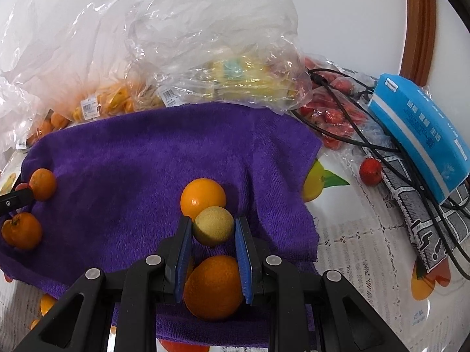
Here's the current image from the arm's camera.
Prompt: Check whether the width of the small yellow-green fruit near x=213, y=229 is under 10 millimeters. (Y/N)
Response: N

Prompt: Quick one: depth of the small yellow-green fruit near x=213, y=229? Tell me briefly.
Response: From the lens, the small yellow-green fruit near x=213, y=229 is about 11.1 centimeters away.

